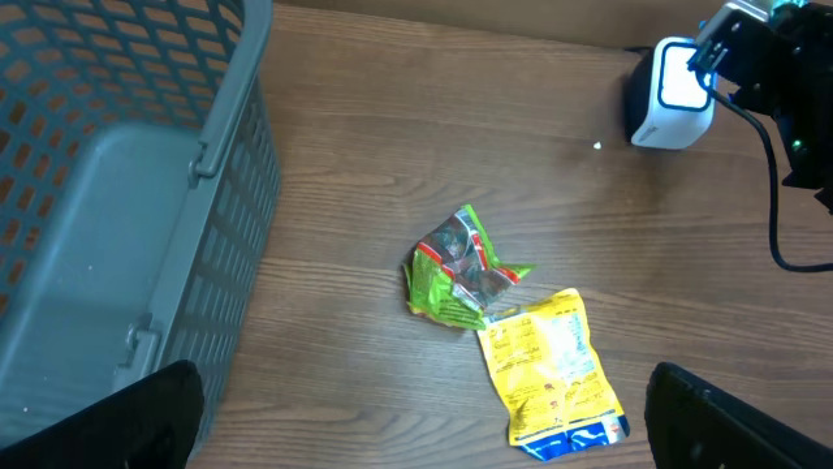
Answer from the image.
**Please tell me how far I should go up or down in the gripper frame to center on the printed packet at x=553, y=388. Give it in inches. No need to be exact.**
down: 12

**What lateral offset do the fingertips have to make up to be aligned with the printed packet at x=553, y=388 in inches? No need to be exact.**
right: 6

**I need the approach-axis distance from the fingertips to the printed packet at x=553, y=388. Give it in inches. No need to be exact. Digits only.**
11

